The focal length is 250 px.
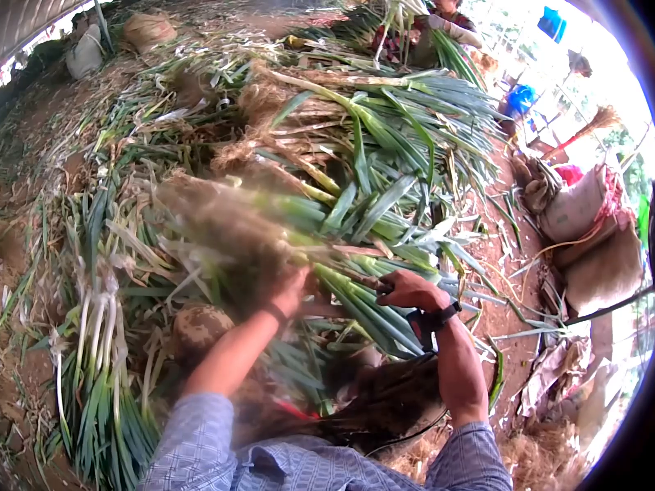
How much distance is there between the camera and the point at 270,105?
671mm

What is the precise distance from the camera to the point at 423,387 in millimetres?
400

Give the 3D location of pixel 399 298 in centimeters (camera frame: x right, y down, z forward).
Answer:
(13.7, 9.9, 45.4)

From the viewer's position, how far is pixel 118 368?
0.571 m

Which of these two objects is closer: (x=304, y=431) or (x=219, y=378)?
(x=219, y=378)

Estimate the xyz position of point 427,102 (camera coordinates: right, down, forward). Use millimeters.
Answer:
(349, -458, 684)

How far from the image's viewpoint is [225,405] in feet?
0.832

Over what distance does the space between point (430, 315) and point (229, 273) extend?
23.00 inches

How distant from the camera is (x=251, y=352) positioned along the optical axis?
372 millimetres

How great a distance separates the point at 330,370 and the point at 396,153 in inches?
28.38

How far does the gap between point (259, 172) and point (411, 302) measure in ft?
1.710

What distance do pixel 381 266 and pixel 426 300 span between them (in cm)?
20.9

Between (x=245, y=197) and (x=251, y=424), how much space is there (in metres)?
0.509

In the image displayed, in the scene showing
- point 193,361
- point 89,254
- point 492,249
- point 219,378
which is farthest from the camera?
point 492,249

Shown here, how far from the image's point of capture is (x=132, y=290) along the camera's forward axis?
63.9 cm

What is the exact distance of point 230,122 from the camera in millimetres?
1050

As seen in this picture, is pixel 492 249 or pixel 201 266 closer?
pixel 201 266

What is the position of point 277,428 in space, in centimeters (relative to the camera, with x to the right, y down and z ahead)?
(-8.5, 37.9, 41.2)

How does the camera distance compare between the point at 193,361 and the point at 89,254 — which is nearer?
the point at 193,361

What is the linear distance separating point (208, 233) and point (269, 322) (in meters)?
0.462

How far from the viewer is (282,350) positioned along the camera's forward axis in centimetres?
77.0

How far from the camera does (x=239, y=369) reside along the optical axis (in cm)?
33.9

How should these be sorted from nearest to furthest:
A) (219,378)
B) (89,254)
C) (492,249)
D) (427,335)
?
(219,378) → (427,335) → (89,254) → (492,249)
